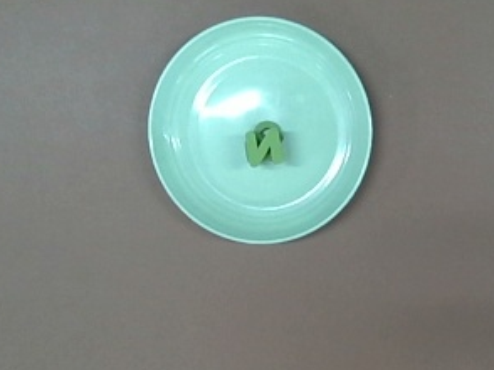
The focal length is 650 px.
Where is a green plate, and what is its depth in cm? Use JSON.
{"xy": [257, 111], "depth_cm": 59.9}
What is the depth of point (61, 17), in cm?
58.9
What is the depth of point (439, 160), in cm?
61.0
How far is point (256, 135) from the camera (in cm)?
58.9
